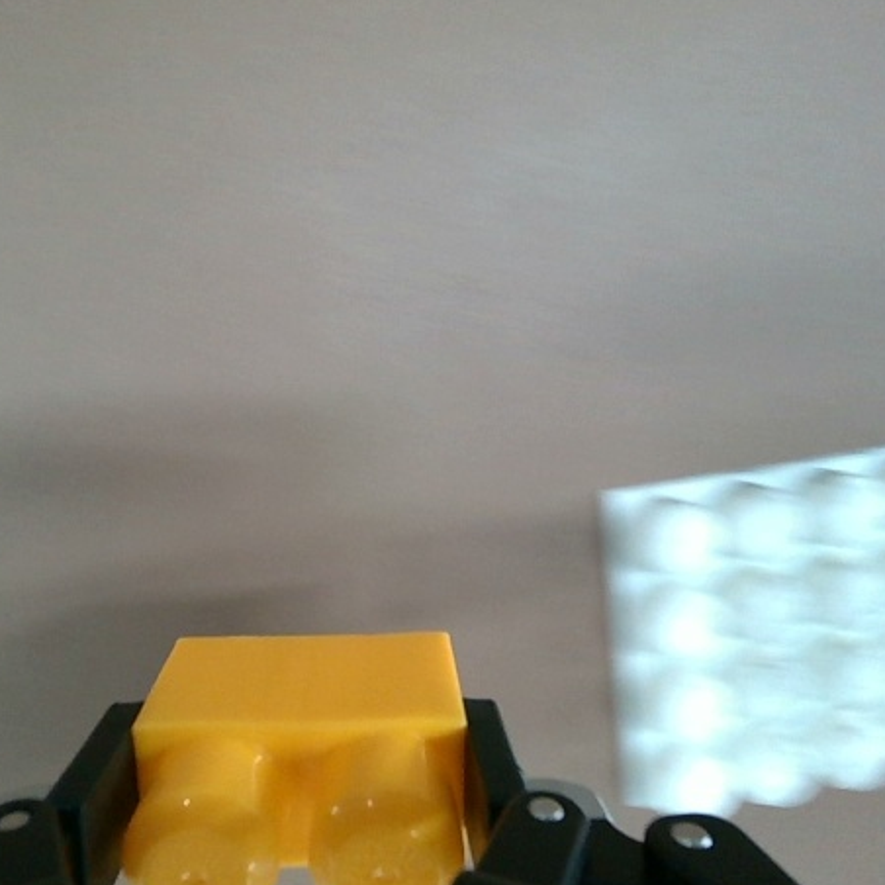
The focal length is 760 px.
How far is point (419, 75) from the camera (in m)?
0.249
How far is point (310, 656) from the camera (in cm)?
16.3
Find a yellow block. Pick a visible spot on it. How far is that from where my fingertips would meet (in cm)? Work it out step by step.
Where the fingertips would meet: pixel (305, 734), depth ≈ 16.4 cm
Yellow block: pixel (310, 752), depth ≈ 13.8 cm
Forward = object depth - fingertip depth = 13.8 - 16.4 = -2.6 cm
Right of the fingertips ≈ 0.3 cm
Down from the fingertips ≈ -0.7 cm
Distance = √(forward² + right² + down²) = √((-2.6)² + 0.3² + (-0.7)²) = 2.7 cm
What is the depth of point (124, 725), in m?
0.146
